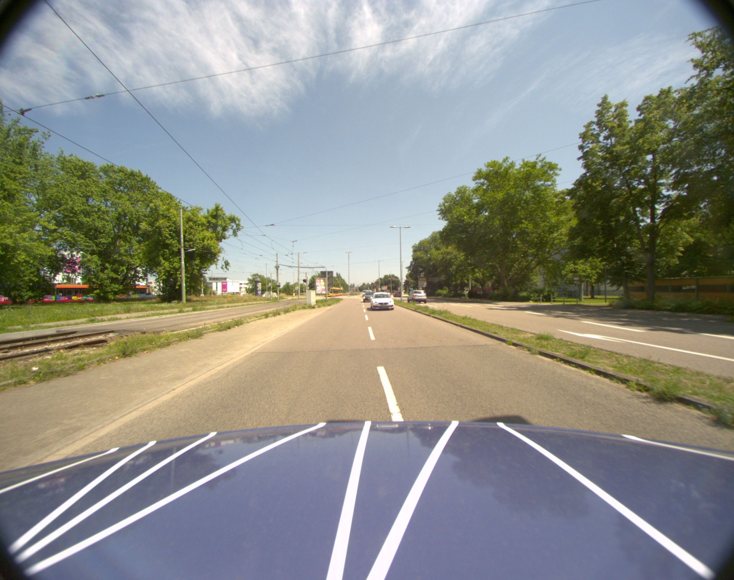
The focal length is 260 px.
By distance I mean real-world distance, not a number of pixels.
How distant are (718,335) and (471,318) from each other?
875 cm

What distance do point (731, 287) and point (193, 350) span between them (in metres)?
32.4

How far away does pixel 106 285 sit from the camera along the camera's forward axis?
29.8m

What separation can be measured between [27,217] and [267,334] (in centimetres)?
2829

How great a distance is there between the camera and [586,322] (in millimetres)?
12952

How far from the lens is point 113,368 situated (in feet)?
18.3

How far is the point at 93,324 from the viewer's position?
12402 mm

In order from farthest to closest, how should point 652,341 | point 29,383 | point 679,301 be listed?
point 679,301 → point 652,341 → point 29,383

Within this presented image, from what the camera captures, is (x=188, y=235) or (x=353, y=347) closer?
(x=353, y=347)

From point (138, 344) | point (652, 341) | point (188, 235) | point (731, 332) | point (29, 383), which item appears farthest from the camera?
point (188, 235)

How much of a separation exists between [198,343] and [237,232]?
109ft

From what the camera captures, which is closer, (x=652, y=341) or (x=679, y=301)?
(x=652, y=341)

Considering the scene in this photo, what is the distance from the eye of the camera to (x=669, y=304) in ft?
54.4

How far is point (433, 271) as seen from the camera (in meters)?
65.1

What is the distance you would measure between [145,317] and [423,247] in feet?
194

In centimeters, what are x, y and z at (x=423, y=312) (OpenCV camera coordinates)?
(372, 132, 1728)

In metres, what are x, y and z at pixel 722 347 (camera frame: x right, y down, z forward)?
(10.02, 1.55, 7.30)

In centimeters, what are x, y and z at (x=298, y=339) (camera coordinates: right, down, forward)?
(-256, 169, 946)

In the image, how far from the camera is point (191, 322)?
1422cm

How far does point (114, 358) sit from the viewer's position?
5787 mm

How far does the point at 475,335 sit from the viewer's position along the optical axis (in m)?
8.89

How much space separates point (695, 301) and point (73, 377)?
2806cm

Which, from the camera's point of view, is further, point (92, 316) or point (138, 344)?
point (92, 316)
